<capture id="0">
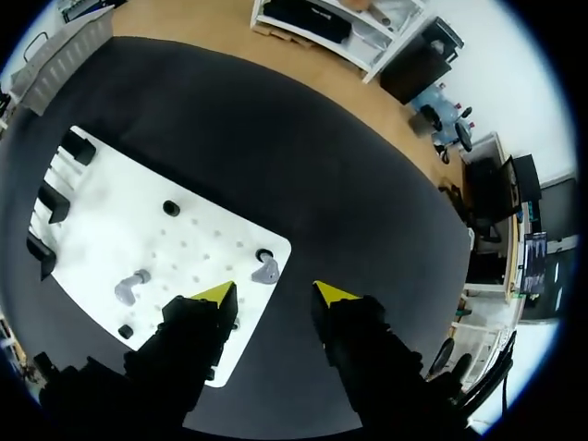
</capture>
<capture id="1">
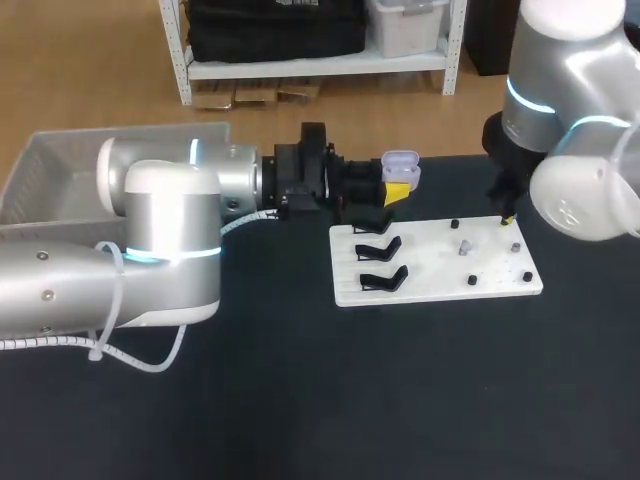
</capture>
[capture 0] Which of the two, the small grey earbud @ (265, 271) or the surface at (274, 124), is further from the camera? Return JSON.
{"result": "surface at (274, 124)"}
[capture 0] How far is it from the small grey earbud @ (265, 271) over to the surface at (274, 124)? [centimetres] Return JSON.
{"result_cm": 13.9}
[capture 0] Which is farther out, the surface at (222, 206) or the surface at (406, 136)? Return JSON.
{"result": "surface at (406, 136)"}
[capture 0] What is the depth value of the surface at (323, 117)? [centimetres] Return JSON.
{"result_cm": 19.6}
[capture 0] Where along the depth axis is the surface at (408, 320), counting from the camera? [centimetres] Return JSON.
{"result_cm": 20.3}
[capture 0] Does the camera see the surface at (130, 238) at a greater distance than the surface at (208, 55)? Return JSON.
{"result": false}
